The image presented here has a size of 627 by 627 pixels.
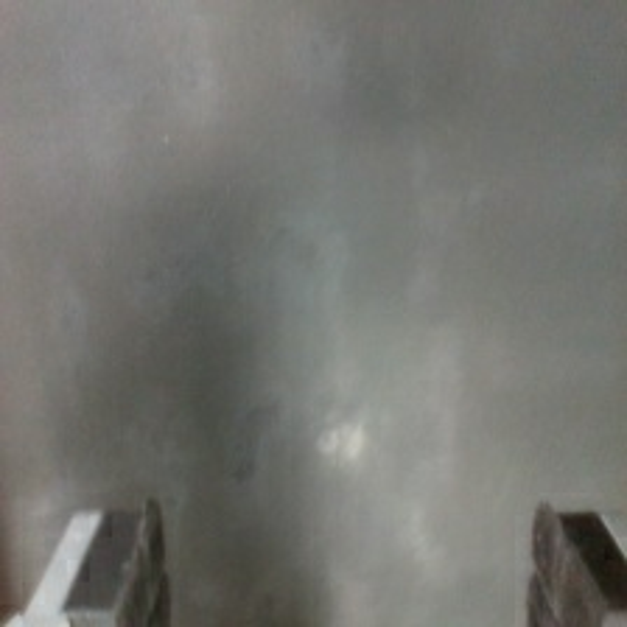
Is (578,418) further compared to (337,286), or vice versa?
(578,418)

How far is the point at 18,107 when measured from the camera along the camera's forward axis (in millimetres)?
110

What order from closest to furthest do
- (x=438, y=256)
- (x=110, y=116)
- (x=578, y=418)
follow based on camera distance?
(x=110, y=116)
(x=438, y=256)
(x=578, y=418)

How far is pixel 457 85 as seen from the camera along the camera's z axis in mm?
123

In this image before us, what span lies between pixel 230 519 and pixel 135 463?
31 mm

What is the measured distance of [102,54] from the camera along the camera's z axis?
11.0 centimetres

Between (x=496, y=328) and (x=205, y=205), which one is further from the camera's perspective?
(x=496, y=328)

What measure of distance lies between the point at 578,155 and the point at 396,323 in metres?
0.060

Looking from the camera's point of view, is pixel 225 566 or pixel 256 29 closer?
pixel 256 29

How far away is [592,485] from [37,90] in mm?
189

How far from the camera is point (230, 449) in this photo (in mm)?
139

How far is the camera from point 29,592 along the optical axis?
0.141 metres

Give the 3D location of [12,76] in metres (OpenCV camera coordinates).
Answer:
(-0.075, -0.032, 0.108)

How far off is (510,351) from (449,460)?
0.029 metres

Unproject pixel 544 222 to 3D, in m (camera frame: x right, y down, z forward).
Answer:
(0.069, -0.015, 0.135)

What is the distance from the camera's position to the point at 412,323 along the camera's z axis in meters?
0.137

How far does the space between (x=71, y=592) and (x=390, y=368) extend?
9.5 centimetres

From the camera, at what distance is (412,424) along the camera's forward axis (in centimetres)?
14.5

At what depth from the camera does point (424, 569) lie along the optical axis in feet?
0.524

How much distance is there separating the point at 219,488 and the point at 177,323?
3.4 cm

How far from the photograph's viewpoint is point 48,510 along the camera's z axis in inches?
5.31

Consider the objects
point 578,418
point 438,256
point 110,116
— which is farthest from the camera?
point 578,418

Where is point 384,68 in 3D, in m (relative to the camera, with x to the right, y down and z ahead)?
(0.018, -0.036, 0.119)
